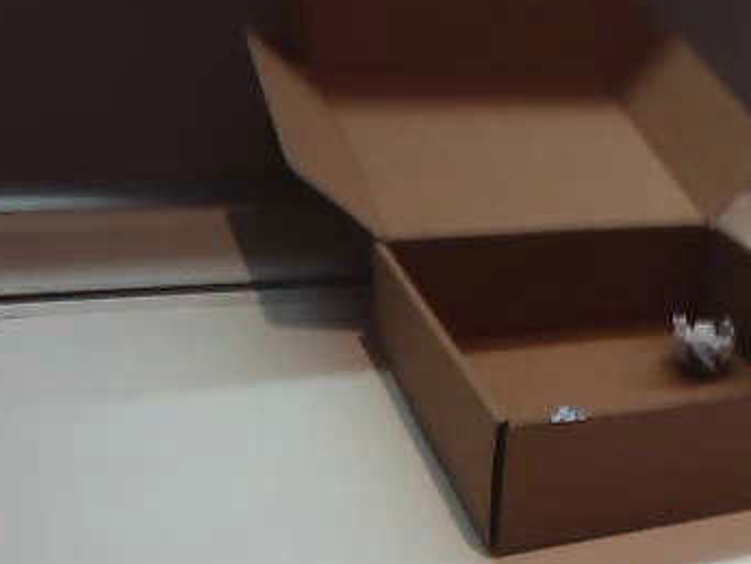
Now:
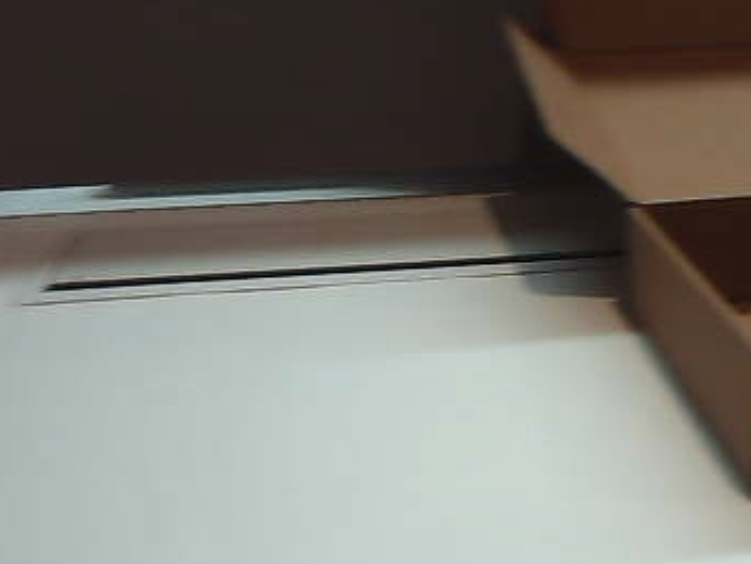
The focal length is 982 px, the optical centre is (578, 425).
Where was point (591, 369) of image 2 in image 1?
[335, 412]
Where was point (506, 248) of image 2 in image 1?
[247, 272]
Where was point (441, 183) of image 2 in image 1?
[182, 194]
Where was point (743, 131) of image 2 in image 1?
[493, 163]
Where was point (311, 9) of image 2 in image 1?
[23, 6]
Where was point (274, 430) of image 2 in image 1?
out of view
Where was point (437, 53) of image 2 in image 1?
[171, 59]
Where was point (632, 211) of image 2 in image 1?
[378, 247]
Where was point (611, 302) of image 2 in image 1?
[354, 336]
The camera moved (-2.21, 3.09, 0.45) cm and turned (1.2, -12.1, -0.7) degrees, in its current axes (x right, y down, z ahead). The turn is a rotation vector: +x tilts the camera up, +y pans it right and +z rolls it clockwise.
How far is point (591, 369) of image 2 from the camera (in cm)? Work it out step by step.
In image 1: (335, 412)
Lens distortion: small
Without the rotation = (335, 412) rotated by (-1.2, 12.1, 0.7) degrees = (547, 431)
Shift in y = 431 - 369 = 62 px
Pixels from centre = 431 - 425 = 6 px
Depth = (focal length * move down - pixels from centre * move ahead) / shift = (982 * 3.09 - 6 * 0.45) / 62 = (3034.38 - 2.7) / 62 = 3031.68 / 62 = 48.9 cm
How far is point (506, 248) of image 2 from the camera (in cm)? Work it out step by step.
In image 1: (247, 272)
Lens distortion: small
Without the rotation = (247, 272) rotated by (-1.2, 12.1, 0.7) degrees = (468, 297)
Shift in y = 297 - 248 = 49 px
Pixels from centre = 297 - 425 = -128 px
Depth = (focal length * move down - pixels from centre * move ahead) / shift = (982 * 3.09 - (-128) * 0.45) / 49 = (3034.38 - (-57.6)) / 49 = 3091.98 / 49 = 63.1 cm
